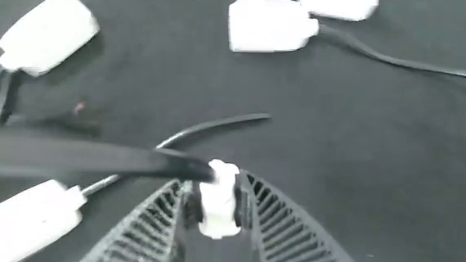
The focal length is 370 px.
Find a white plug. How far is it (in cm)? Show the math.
Position in the image: (60, 24)
Opposite edges: (4, 68), (84, 6)
Size in pixels = sqrt((84 - 4)^2 + (68 - 6)^2) = 101 px
Physical size: about 6.5 cm
Depth = focal length * physical size / size in pixels = 370 * 6.5 / 101 = 23.8 cm
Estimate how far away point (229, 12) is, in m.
0.264
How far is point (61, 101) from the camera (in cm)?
23.8
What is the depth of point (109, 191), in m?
0.225
